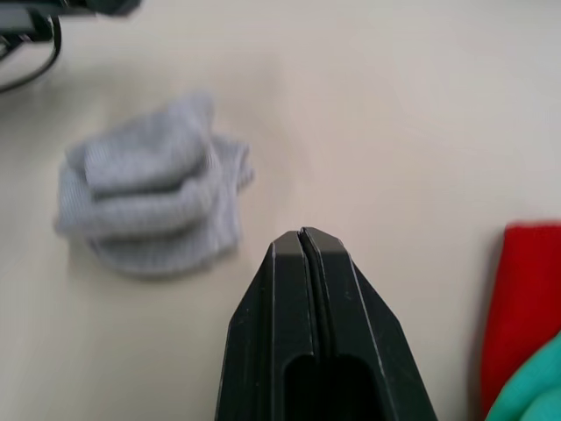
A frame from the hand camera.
How much larger is the depth of the spot at (113, 178) than that of the spot at (238, 315)?
1: 9.0cm 2: 16.4cm 3: 4.9cm 4: 2.7cm
Answer: 1
Of the spot at (203, 152) and the spot at (281, 297), which has the smaller depth?
1: the spot at (203, 152) 2: the spot at (281, 297)
Answer: 2
How far is the spot at (113, 178) located from the spot at (203, 152)?
1: 1.7cm 2: 4.3cm 3: 1.1cm 4: 2.7cm
Answer: 2
